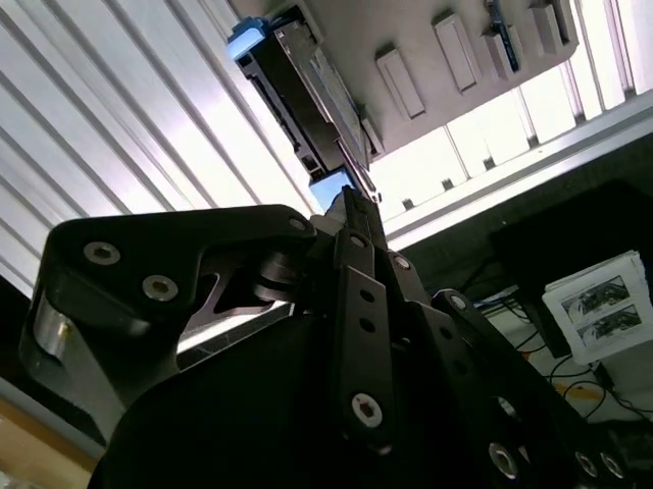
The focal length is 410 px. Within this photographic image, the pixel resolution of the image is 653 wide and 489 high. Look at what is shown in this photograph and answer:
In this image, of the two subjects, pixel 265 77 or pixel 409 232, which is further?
pixel 409 232

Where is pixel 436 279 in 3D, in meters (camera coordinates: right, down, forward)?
(0.380, 0.132, 1.387)

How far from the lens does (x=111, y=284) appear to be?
0.238 ft

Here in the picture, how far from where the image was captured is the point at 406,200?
14.84 inches

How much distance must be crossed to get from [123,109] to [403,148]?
24.0 centimetres

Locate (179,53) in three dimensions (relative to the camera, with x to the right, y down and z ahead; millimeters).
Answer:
(-115, -148, 316)

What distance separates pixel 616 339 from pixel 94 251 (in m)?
1.221

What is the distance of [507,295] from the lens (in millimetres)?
1149

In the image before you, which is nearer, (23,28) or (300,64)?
(300,64)

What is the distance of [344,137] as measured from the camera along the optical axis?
0.203 meters

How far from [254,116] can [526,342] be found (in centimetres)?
136.5

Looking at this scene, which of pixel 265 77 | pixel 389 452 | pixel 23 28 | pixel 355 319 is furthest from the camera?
pixel 23 28

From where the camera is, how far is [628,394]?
1.561m

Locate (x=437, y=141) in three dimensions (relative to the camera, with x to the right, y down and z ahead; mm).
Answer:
(96, -86, 347)

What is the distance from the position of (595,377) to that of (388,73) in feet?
5.467

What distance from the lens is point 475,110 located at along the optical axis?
0.331 m

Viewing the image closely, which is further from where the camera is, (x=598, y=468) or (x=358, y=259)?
(x=358, y=259)

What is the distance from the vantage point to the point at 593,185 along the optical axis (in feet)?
3.909

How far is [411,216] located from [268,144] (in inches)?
5.84

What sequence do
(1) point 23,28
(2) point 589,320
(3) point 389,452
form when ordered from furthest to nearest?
(2) point 589,320
(1) point 23,28
(3) point 389,452

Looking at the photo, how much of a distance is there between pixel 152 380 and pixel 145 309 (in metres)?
0.013

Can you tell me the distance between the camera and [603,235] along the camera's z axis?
100.9cm

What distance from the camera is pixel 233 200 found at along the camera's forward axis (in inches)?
15.03
